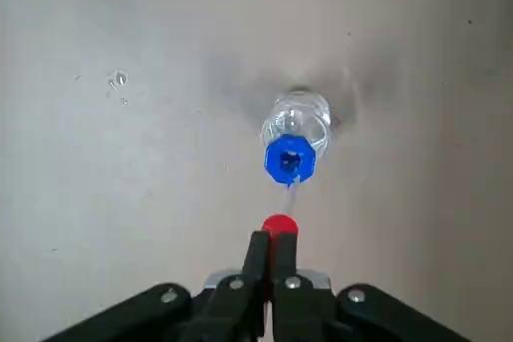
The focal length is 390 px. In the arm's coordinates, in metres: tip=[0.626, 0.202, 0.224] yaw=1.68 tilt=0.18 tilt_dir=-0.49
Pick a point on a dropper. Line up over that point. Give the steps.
Dropper: at (281, 224)
Spot straight below the gripper: (301, 154)
Offset right in the image: about 0.002 m
Offset up in the image: about 0.011 m, after correcting for the viewing angle (in raw pixels, the point is below the landing spot)
Image right, in the arm's axes = (cos(yaw), sin(yaw)) = (cos(1.68), sin(1.68)) = (-0.109, 0.994)
Image up, in the arm's axes = (-sin(yaw), cos(yaw)) = (-0.994, -0.109)
Move = offset right * image right + offset up * image up = 0.002 * (-0.109, 0.994) + 0.011 * (-0.994, -0.109) = (-0.011, 0.001) m
New position = tip + move = (0.626, 0.202) + (-0.011, 0.001) = (0.615, 0.203) m
Length of the move = sqrt((-0.011)^2 + 0.001^2) = 0.011 m
Lined up before moving (within 0.02 m)? 0.011 < 0.02, so yes
